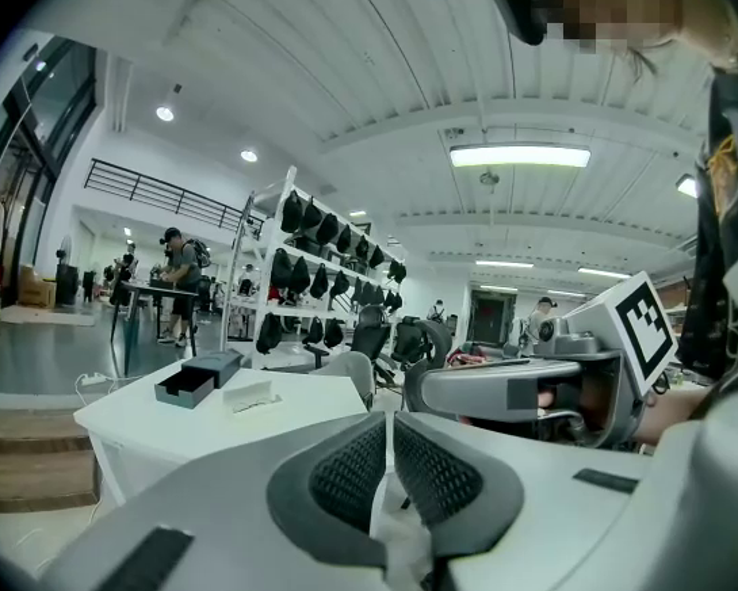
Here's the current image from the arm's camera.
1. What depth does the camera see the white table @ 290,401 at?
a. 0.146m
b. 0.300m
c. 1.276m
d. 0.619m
d. 0.619m
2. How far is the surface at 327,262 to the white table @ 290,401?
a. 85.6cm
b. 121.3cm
b. 121.3cm
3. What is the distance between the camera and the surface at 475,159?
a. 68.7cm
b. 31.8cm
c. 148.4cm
c. 148.4cm
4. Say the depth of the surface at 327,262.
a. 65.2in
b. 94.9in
a. 65.2in
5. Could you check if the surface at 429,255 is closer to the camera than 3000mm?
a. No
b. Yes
a. No
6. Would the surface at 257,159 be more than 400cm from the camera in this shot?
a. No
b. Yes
b. Yes
